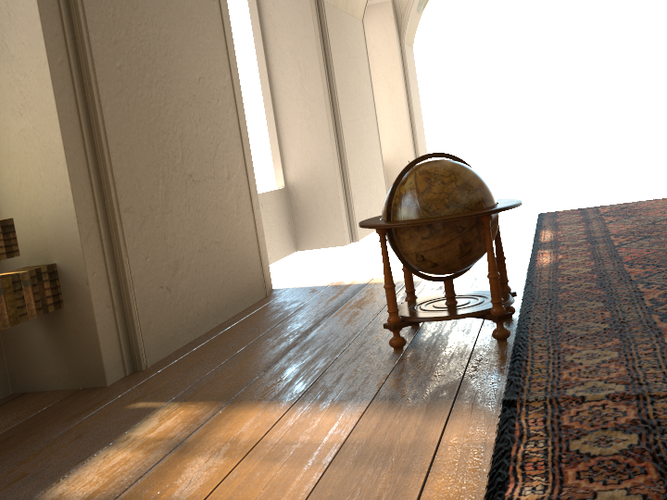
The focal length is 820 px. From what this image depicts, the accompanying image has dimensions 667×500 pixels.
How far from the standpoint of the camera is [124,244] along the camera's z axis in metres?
6.82

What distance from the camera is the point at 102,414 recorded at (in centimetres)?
570

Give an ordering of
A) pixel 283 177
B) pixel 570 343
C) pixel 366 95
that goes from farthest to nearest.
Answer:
pixel 366 95
pixel 283 177
pixel 570 343

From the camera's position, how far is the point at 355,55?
15.9 m

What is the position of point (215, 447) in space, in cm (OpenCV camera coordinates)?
(-67, 112, 466)

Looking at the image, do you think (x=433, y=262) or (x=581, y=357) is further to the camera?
(x=433, y=262)

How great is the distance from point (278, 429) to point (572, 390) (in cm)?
170

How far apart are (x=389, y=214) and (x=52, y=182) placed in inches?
104

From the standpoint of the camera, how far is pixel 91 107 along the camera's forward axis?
663 cm

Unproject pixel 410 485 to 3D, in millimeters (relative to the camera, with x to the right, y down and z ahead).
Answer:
(352, 1073, 3754)

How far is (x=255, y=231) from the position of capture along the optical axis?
9.73 meters

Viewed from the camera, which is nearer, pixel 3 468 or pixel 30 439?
pixel 3 468

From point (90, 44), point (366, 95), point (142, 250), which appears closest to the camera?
point (90, 44)

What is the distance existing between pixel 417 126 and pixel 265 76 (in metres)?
8.91

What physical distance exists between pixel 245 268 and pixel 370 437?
507 cm

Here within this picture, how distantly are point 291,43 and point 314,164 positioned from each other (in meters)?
2.06

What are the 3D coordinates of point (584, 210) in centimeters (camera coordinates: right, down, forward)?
(416, -65, 1373)

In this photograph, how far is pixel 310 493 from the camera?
384 cm

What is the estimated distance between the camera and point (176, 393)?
5.96 meters

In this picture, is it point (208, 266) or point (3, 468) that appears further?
point (208, 266)

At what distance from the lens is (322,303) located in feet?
28.9

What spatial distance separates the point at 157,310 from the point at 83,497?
124 inches

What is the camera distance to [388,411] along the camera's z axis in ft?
15.9
